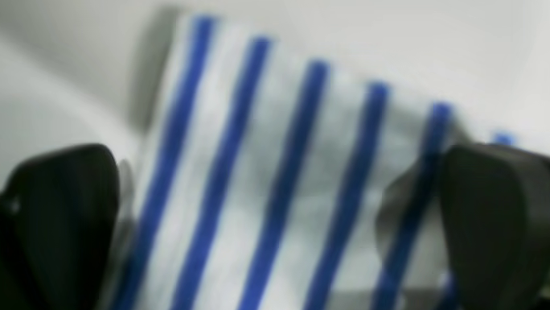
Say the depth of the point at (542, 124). 12.7 cm
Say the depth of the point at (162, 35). 13.3 cm
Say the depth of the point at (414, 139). 12.2 cm
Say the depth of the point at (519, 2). 13.4 cm
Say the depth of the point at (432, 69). 13.1 cm
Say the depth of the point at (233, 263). 11.8 cm
